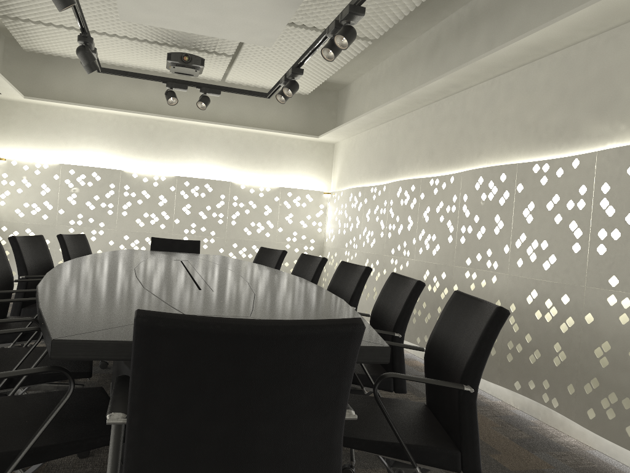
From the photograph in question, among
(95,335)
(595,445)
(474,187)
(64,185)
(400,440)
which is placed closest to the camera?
(95,335)

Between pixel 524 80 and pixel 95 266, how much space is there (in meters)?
2.65

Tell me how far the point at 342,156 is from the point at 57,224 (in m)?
3.23

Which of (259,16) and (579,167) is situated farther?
(259,16)

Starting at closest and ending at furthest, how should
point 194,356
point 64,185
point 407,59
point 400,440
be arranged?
point 194,356 → point 400,440 → point 407,59 → point 64,185

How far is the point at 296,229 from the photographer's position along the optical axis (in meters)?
6.52

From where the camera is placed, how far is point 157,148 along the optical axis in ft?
20.2

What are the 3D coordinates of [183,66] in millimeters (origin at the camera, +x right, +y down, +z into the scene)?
(-1156, -1497, 4801)

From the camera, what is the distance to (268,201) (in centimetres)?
641

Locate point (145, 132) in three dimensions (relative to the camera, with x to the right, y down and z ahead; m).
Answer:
(-1.90, -1.17, 6.12)

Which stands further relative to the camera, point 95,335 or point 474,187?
point 474,187

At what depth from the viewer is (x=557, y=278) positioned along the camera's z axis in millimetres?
2777

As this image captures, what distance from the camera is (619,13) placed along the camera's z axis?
8.19 feet

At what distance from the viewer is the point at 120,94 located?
6038 mm

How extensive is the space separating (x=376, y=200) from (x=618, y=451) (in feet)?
10.3

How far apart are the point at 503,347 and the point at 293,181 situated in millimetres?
3928

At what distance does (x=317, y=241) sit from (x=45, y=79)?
3.47 meters

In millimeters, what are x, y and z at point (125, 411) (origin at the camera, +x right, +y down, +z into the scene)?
(-354, 325, 1016)

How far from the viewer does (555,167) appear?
291 cm

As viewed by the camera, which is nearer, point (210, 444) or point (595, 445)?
point (210, 444)

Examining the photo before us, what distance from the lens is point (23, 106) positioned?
227 inches

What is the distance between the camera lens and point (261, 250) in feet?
14.6

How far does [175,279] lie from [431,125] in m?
2.75
